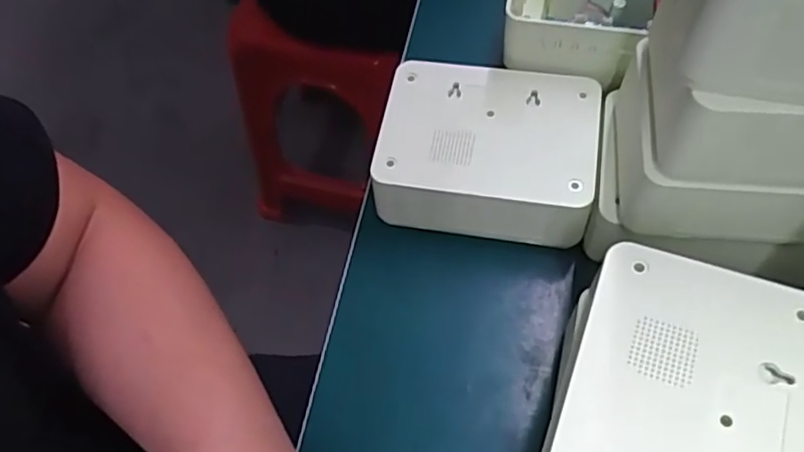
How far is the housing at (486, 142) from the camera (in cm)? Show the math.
Edge pixels: (372, 159), (598, 159)
True size ≈ 15.5 cm
Size in the image = 598 − 372 = 226 px
Focal length ≈ 630 px
Depth = focal length × true size / size in the image = 630 × 15.5 / 226 = 43.2 cm
